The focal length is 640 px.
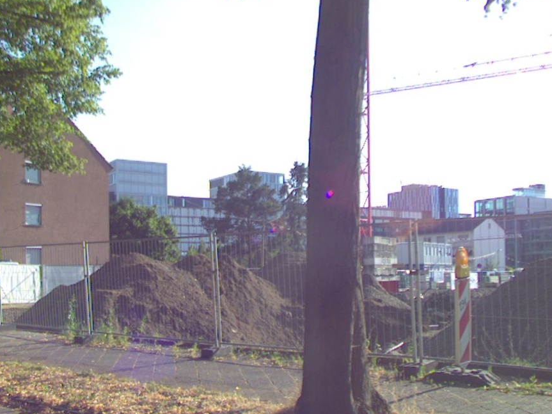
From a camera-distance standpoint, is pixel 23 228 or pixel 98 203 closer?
pixel 23 228

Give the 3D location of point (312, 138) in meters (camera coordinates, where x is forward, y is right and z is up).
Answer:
(5.57, 0.29, 0.56)

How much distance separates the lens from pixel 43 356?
1061 centimetres

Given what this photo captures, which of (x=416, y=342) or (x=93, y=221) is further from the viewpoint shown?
(x=93, y=221)

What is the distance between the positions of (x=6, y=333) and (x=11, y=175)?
92.1ft

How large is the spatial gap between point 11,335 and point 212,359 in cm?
615

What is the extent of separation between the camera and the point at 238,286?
23.3 metres

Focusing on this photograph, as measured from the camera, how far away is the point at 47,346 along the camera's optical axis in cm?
1196

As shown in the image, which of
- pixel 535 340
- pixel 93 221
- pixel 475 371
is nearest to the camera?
pixel 475 371

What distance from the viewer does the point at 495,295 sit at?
6393 cm

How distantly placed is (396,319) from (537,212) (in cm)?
1638

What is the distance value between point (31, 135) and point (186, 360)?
27.7ft

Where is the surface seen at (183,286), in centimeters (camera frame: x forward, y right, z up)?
(2201, -327, -271)

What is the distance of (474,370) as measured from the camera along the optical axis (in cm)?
804

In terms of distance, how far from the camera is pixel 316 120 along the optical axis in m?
5.50

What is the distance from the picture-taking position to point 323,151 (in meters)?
5.32

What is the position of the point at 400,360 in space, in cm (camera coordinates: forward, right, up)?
(1891, 360, -437)

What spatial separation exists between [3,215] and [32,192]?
2715mm

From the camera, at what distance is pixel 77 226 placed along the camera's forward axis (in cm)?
4373

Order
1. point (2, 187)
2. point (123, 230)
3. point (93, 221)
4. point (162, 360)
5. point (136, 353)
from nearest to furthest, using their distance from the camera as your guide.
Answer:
point (162, 360), point (136, 353), point (2, 187), point (93, 221), point (123, 230)

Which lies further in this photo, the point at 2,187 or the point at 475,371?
the point at 2,187

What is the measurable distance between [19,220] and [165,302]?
77.2 feet

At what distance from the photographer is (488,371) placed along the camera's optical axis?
7966 mm
